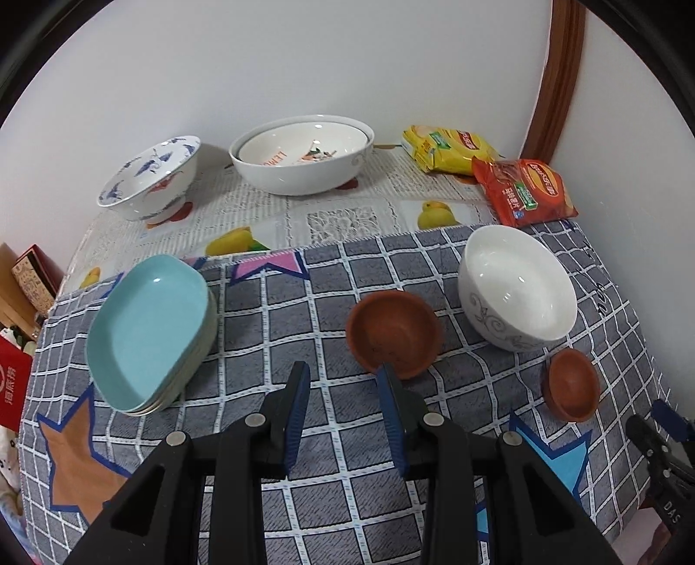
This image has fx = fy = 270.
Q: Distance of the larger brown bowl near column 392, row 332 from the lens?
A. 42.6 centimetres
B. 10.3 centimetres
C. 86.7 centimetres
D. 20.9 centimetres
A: D
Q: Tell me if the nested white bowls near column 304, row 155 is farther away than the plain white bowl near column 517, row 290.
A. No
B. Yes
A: B
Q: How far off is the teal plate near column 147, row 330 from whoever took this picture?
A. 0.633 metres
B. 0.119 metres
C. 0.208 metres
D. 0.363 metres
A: C
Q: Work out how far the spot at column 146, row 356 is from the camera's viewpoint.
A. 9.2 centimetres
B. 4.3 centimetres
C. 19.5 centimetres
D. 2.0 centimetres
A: C
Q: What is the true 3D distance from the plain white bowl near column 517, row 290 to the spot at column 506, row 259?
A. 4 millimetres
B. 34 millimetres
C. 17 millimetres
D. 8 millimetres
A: B
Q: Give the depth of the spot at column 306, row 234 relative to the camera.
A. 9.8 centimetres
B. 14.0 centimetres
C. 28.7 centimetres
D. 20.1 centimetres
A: C
